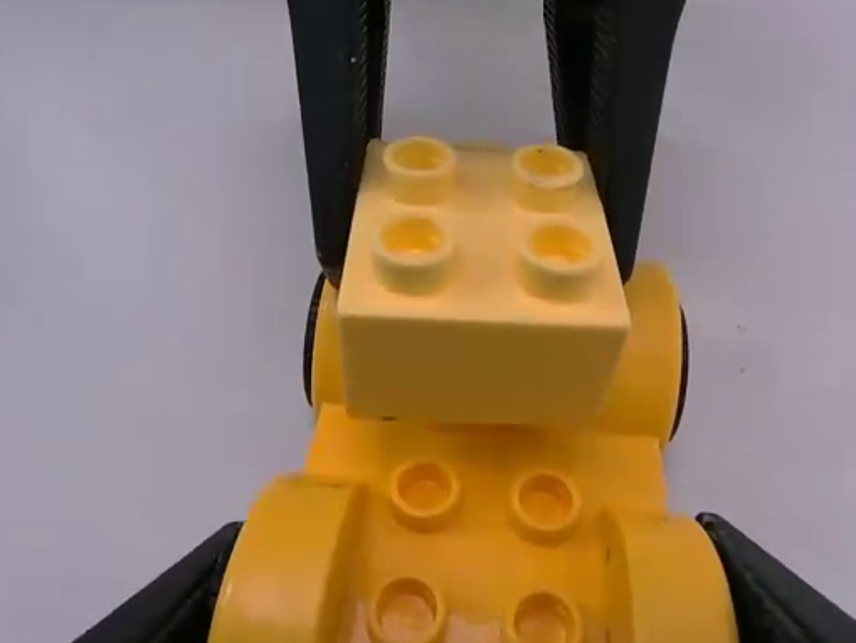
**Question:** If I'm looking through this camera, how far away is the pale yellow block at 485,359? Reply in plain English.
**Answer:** Relative to the camera, the pale yellow block at 485,359 sits at a depth of 0.080 m.

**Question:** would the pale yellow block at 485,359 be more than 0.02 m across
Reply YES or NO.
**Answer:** YES

